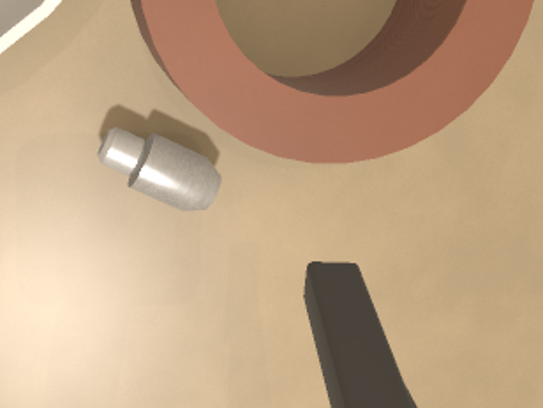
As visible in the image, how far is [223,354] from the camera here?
28.6cm

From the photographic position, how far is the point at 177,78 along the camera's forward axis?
20.5 cm

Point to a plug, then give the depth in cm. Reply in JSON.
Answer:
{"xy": [161, 168], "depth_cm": 24.0}

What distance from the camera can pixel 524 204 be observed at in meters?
0.299

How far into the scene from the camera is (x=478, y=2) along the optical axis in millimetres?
220

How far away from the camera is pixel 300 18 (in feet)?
0.845

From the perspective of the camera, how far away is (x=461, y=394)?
1.037 feet

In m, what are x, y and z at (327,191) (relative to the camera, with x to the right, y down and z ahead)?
(0.020, -0.005, 0.278)

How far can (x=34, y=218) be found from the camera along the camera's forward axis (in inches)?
10.00

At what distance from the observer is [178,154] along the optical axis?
0.800ft

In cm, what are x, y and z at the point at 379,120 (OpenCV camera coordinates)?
(3.1, -2.4, 22.3)
